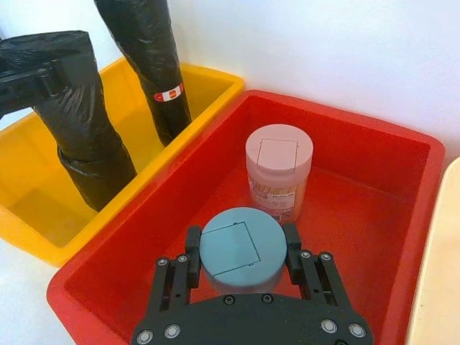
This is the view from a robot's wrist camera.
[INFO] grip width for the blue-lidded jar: 4.6 cm
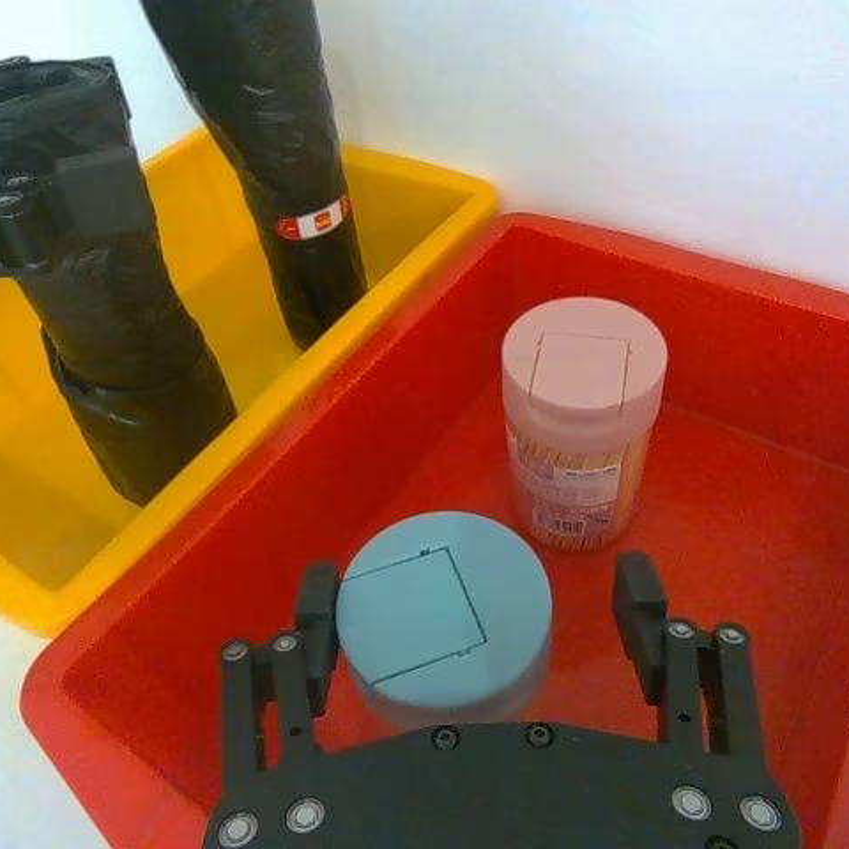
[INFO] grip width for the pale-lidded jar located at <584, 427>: 4.6 cm
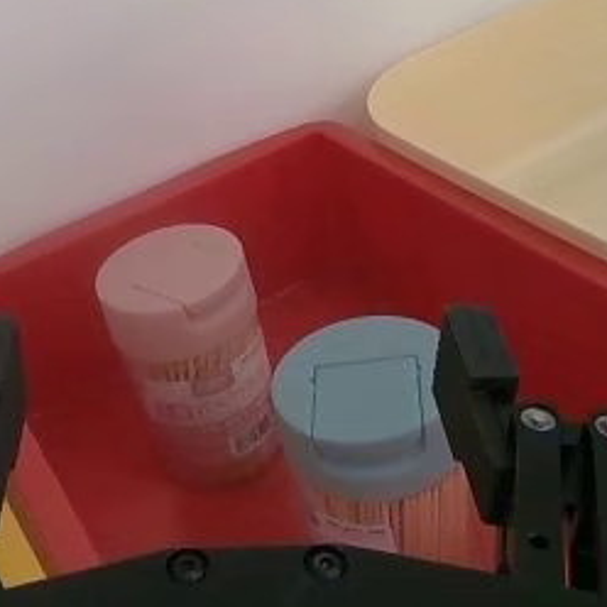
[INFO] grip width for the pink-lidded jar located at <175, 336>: 4.6 cm
